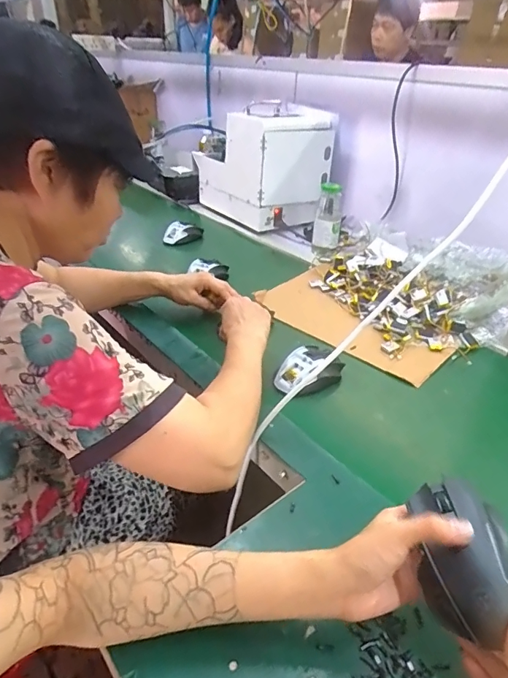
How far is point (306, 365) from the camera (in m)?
0.641
